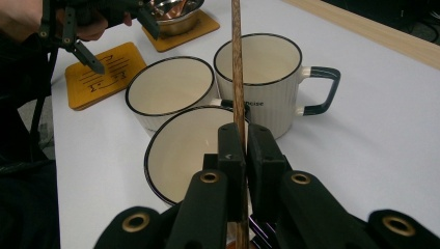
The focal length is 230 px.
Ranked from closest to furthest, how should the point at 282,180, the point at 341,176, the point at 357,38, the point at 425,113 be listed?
the point at 282,180 → the point at 341,176 → the point at 425,113 → the point at 357,38

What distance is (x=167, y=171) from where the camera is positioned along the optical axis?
0.19 meters

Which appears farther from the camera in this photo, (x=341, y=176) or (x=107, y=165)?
(x=107, y=165)

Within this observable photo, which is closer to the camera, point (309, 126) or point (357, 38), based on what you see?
point (309, 126)

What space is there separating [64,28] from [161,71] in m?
0.13

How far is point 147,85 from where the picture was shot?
0.804ft

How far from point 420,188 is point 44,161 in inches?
23.06

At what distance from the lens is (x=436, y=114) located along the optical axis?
0.858 ft

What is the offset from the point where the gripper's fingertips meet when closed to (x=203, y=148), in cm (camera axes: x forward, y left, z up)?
(11.0, 2.6, -1.7)

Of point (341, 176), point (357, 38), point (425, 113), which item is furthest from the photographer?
point (357, 38)

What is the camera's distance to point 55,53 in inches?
16.33

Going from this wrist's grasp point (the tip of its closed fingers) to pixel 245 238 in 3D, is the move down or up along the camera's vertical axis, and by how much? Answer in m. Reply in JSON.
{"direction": "down", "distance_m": 0.035}

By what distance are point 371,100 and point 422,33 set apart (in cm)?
175.3

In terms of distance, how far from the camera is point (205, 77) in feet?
0.80

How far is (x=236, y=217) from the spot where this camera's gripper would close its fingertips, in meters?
0.04

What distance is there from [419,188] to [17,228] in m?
0.48

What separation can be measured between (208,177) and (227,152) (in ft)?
0.04

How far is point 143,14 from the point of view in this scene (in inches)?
12.16

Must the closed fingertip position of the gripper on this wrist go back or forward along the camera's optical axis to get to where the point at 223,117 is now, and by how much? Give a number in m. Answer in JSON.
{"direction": "forward", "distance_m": 0.078}

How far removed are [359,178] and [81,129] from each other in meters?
0.37

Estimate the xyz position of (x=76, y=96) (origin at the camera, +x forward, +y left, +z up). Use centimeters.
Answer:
(37.8, 24.3, 4.7)

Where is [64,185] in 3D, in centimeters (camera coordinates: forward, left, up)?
(28.0, 19.4, -7.6)

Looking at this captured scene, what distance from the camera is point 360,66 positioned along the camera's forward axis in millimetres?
330

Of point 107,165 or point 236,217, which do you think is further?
point 107,165

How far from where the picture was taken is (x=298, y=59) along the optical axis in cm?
21.8

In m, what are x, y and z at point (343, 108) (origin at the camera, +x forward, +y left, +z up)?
(0.288, -0.159, 0.021)

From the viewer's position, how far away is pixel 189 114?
0.19m
